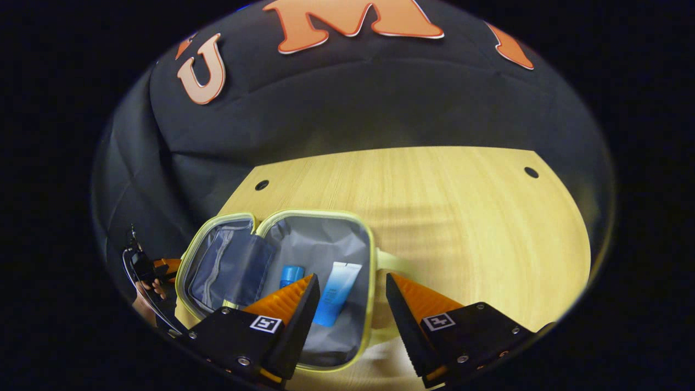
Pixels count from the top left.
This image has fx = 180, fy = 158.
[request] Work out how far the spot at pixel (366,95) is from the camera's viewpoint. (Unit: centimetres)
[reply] 34.8
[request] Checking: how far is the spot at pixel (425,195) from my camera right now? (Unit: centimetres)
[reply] 35.5
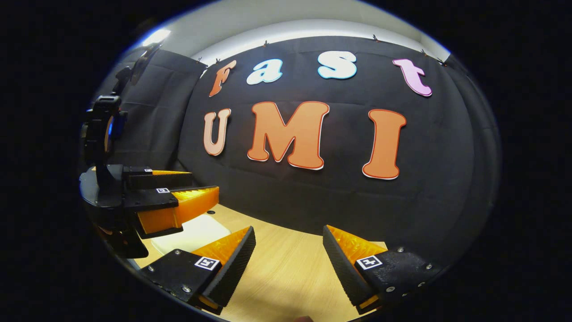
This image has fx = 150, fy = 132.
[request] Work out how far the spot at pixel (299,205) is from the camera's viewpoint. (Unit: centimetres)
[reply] 62.5
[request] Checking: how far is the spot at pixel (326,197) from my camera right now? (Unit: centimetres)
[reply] 56.9
